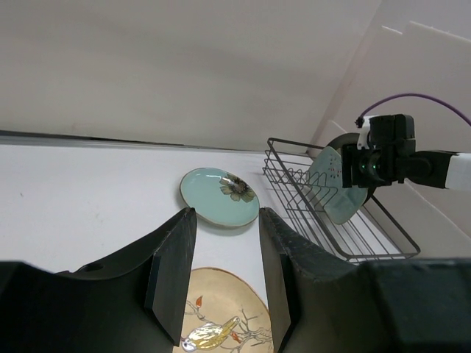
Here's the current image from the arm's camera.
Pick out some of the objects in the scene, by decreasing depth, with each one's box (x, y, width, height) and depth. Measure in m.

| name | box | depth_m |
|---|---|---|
| black wire dish rack | [263, 138, 157, 125] | 0.840 |
| beige plate with bird | [174, 268, 99, 85] | 0.473 |

